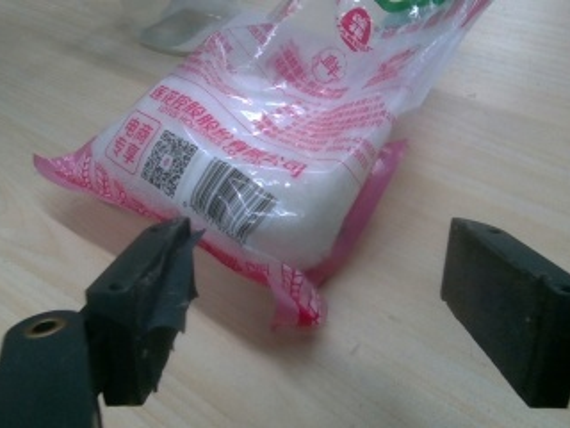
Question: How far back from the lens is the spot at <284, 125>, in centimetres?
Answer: It's 16.8 centimetres away.

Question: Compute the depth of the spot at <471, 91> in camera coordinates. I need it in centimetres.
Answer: 23.3 centimetres.

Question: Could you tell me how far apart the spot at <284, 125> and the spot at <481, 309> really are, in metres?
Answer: About 0.109 metres apart.

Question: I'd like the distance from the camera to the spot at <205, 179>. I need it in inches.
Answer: It's 5.5 inches away.

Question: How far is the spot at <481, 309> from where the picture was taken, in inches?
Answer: That's 3.5 inches.

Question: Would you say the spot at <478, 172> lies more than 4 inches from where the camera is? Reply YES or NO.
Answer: YES

